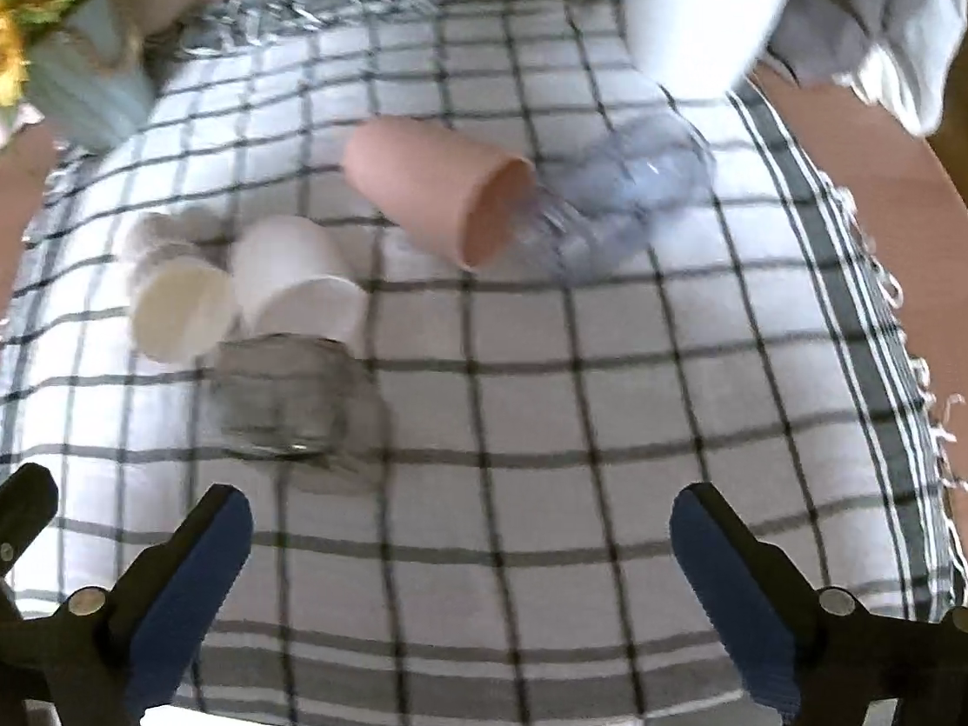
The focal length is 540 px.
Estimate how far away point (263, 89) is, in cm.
44.2
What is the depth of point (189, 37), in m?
0.472
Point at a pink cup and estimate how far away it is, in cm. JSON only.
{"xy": [454, 189], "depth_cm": 27.7}
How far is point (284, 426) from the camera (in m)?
0.208
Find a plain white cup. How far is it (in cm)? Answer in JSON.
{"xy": [295, 283], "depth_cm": 26.3}
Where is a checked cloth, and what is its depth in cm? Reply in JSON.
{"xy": [512, 589], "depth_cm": 24.8}
